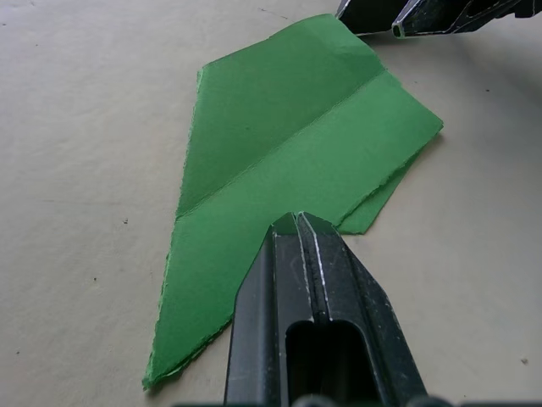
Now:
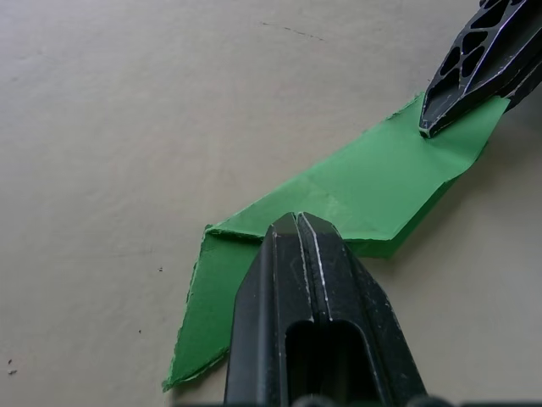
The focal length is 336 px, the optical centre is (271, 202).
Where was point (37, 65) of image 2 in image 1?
[30, 17]
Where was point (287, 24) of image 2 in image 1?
[284, 12]
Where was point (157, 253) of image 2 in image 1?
[125, 205]
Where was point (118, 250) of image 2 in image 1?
[85, 198]
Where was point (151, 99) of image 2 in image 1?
[140, 63]
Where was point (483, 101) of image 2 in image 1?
moved
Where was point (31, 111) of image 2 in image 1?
[17, 58]
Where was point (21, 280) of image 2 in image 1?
out of view
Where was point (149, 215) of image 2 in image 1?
[122, 169]
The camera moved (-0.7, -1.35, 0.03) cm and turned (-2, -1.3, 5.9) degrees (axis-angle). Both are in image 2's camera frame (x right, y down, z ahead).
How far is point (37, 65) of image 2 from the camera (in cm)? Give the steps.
In image 1: (30, 17)
Lens distortion: small
With the camera's turn undone = (30, 17) rotated by (2, 1.3, -5.9) degrees = (19, 30)
Shift in y = 30 - 65 = -35 px
Pixels from centre = 30 - 202 = -172 px
Depth = (focal length · move down - pixels from centre · move ahead) / shift = (336 · (-1.35) - (-172) · 0.03) / (-35) = (-453.6 - (-5.16)) / (-35) = -448.44 / (-35) = 12.8 cm
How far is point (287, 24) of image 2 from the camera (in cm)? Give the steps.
In image 1: (284, 12)
Lens distortion: small
With the camera's turn undone = (284, 12) rotated by (2, 1.3, -5.9) degrees = (271, -5)
Shift in y = -5 - 24 = -29 px
Pixels from centre = -5 - 202 = -207 px
Depth = (focal length · move down - pixels from centre · move ahead) / shift = (336 · (-1.35) - (-207) · 0.03) / (-29) = (-453.6 - (-6.21)) / (-29) = -447.39 / (-29) = 15.4 cm
